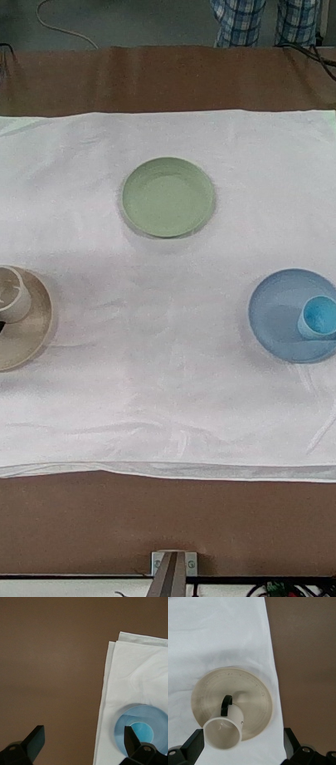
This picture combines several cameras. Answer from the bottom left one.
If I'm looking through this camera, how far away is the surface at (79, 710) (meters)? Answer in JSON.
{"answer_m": 0.482}
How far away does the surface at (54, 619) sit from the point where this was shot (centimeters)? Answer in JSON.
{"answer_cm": 47.3}
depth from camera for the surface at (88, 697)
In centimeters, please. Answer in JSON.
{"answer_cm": 47.4}
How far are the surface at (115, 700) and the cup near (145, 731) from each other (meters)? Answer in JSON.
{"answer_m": 0.145}
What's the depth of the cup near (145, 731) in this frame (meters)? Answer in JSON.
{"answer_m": 0.443}
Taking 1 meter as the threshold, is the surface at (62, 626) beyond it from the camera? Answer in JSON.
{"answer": false}
